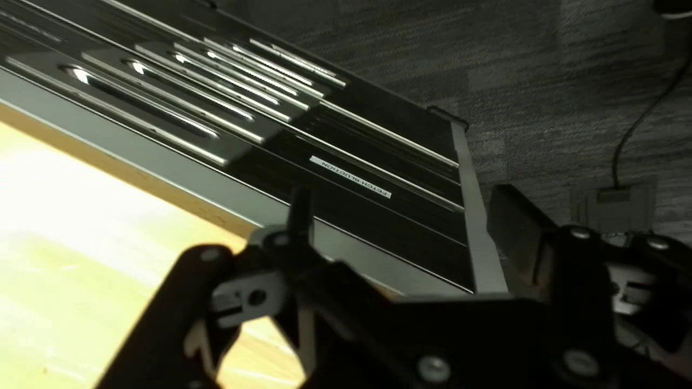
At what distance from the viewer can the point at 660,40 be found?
1.008 meters

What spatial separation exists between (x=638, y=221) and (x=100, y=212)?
1.364m

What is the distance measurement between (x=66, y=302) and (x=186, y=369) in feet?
1.044

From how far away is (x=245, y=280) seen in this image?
0.337ft

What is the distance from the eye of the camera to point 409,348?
72 millimetres

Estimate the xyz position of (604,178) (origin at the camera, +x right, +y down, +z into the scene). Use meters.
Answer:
(0.742, -0.051, 1.150)

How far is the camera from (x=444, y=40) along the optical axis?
1.119 m

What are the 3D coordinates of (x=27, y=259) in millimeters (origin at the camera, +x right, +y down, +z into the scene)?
(-251, 50, 312)

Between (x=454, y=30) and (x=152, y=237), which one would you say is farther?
(x=454, y=30)

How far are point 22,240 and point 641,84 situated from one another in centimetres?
131.3

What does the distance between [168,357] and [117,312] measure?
278 millimetres

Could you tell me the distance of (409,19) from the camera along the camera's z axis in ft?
3.676

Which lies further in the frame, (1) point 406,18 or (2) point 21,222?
(1) point 406,18

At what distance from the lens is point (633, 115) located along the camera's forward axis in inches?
42.58

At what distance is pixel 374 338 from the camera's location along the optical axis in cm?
7.5

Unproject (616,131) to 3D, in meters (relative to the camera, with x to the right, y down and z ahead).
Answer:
(0.746, -0.181, 1.103)

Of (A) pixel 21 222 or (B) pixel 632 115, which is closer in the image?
(A) pixel 21 222

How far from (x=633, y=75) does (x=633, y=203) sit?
0.365 metres

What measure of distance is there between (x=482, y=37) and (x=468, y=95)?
6.27 inches

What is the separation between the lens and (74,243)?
29.6cm

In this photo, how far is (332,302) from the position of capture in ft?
0.276
